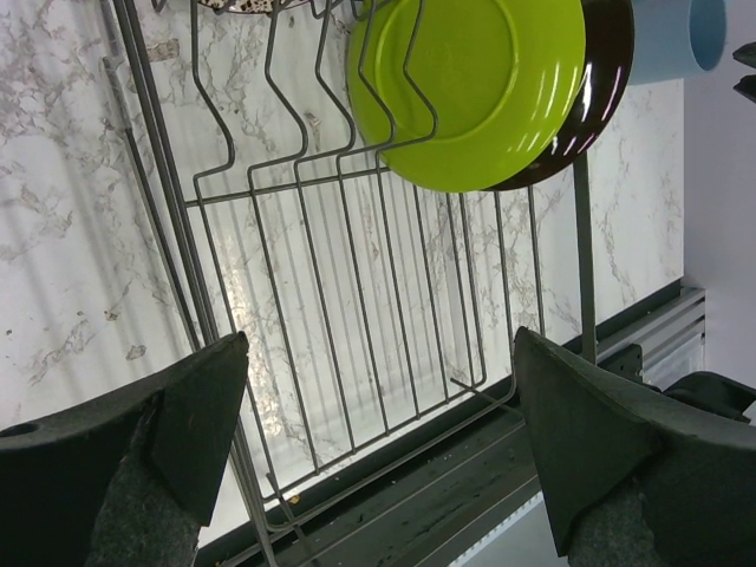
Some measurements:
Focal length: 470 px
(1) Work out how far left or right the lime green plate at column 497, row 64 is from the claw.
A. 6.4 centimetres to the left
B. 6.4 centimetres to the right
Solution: B. 6.4 centimetres to the right
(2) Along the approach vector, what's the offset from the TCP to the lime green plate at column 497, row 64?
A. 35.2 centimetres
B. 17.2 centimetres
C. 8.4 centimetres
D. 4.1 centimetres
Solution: B. 17.2 centimetres
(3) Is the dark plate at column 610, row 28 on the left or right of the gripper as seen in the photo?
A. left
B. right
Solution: B. right
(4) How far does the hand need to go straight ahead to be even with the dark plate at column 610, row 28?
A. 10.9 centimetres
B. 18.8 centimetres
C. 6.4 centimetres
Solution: B. 18.8 centimetres
